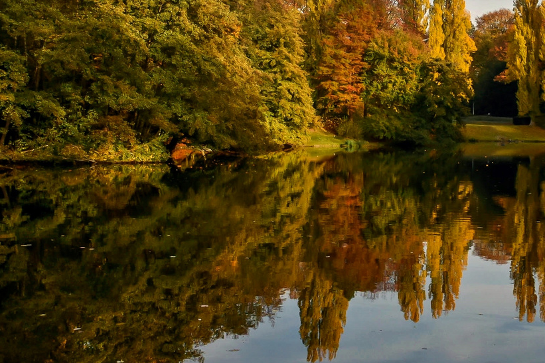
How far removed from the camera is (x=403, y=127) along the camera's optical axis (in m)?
50.8

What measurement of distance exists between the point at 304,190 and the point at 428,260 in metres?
10.3

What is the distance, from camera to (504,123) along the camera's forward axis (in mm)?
73377

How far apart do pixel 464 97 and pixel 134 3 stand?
3139 cm

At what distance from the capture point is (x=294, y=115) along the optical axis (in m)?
40.6

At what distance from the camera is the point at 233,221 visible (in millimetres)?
14550

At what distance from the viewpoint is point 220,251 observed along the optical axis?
37.2 feet

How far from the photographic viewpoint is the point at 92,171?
26678 mm

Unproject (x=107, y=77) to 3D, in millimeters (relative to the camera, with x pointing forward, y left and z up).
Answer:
(28335, 6313, 4012)

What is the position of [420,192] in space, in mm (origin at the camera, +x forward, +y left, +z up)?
(20570, -4165, -313)

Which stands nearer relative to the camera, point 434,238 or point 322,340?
point 322,340

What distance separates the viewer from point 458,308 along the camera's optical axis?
8.39m

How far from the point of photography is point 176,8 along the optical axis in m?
29.9

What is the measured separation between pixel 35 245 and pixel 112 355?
5.42 meters

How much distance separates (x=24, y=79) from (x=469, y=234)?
19199 millimetres

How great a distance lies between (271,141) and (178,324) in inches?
1219

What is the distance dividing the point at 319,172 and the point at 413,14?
152 ft

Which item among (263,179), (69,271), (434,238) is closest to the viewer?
(69,271)

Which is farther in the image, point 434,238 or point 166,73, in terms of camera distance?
point 166,73

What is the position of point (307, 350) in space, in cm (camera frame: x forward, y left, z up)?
(696, -33, -158)

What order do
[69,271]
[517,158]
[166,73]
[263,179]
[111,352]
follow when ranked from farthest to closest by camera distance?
[517,158] → [166,73] → [263,179] → [69,271] → [111,352]

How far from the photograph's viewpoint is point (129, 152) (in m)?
30.9

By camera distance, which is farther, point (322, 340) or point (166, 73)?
point (166, 73)
